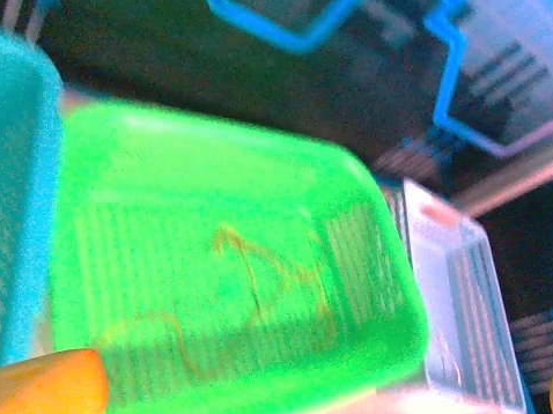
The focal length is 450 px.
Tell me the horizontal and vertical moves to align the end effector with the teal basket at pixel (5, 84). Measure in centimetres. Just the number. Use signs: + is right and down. (-23.4, -0.8)
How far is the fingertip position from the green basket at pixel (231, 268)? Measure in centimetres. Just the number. 39.4
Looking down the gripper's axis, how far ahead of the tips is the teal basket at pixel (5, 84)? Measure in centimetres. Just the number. 25.7
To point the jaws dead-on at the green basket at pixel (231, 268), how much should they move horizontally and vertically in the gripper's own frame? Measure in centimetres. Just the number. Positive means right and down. (-10.0, 19.7)
